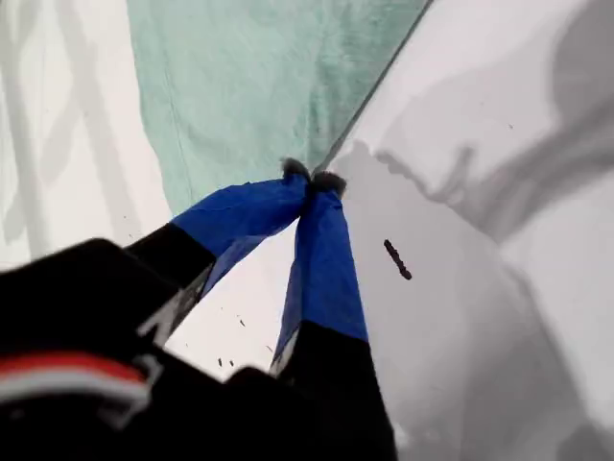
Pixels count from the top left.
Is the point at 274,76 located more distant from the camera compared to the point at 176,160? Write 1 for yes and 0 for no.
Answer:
0
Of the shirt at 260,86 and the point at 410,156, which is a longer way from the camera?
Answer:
shirt at 260,86
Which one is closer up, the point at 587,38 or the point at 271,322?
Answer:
point at 587,38
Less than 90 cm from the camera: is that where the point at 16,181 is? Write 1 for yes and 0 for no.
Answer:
1
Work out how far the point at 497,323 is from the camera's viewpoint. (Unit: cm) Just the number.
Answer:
20.9
